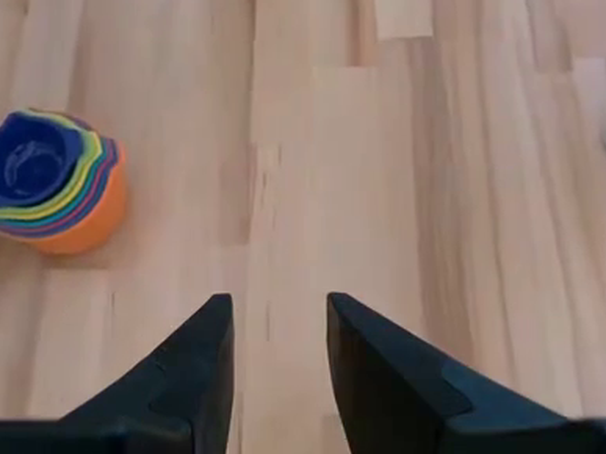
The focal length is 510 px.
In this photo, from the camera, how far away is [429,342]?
1.073 feet

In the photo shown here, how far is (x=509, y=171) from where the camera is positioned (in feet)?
1.204

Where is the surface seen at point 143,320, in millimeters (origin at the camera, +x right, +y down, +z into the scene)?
(-103, 60, 316)

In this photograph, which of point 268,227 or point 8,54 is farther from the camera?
point 8,54

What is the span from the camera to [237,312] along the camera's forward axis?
12.70 inches

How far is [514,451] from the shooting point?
5.0cm

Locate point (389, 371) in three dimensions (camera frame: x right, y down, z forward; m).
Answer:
(0.012, 0.021, 0.075)

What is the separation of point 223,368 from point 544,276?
0.314m

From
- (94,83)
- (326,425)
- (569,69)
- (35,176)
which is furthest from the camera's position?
(569,69)

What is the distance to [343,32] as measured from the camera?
0.394 m

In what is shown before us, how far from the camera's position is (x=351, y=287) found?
33.4 cm

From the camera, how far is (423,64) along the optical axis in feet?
1.277

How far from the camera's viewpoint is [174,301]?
1.055 ft

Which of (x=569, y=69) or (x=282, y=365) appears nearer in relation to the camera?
(x=282, y=365)

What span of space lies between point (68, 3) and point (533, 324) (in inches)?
16.27

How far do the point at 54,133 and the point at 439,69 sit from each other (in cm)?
27.4

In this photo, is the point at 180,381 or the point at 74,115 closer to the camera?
the point at 180,381

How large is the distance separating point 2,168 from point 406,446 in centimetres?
28.2

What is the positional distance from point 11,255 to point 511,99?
368 millimetres

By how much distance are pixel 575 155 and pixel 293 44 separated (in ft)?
0.700

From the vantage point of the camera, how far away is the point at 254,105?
369mm

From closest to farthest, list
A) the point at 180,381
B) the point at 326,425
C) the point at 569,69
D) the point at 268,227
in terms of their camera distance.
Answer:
the point at 180,381 → the point at 326,425 → the point at 268,227 → the point at 569,69

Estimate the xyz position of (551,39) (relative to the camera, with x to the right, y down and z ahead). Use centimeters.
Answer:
(18.3, -13.9, 40.3)
